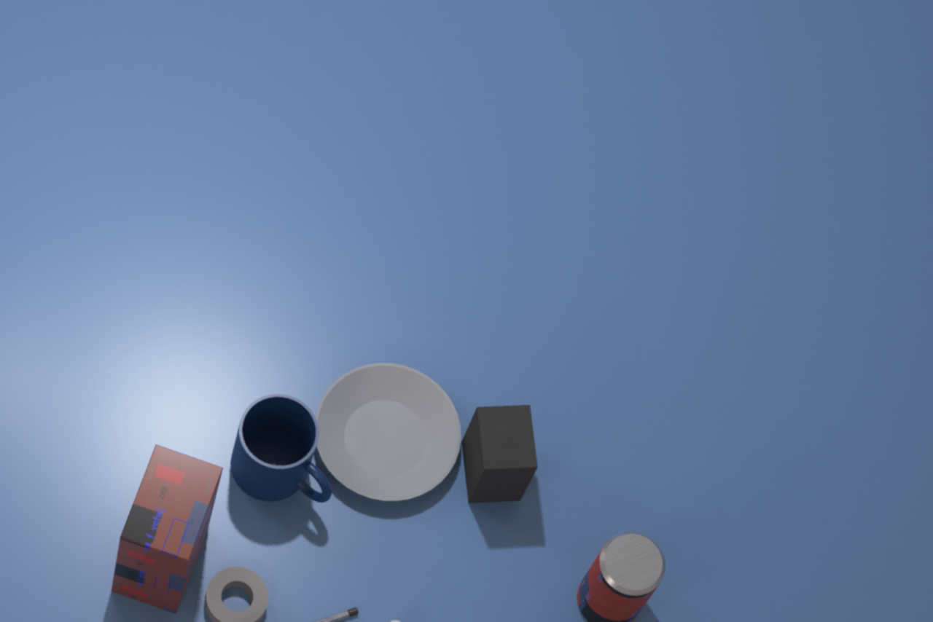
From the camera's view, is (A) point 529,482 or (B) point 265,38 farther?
(B) point 265,38

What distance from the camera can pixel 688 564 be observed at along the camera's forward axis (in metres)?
3.004

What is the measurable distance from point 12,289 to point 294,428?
0.327m

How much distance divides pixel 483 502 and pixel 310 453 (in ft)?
0.691

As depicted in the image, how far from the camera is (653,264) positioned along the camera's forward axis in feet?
10.287

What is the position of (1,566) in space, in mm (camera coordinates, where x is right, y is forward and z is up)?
(-458, 2884, -252)

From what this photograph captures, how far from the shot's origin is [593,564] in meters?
2.896

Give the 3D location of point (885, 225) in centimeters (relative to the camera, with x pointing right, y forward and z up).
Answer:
(45.8, 320.1, 9.4)

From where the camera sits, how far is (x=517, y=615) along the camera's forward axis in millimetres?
2951

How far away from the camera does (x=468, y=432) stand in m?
2.977

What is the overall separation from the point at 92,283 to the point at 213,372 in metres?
0.157

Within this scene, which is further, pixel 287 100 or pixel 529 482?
pixel 287 100

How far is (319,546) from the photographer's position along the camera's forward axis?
115.99 inches

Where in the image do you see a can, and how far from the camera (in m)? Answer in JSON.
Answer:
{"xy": [621, 578], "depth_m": 2.854}

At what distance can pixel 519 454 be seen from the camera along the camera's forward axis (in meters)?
2.914

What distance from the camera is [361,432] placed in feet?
9.838

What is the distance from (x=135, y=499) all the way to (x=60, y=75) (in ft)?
1.858
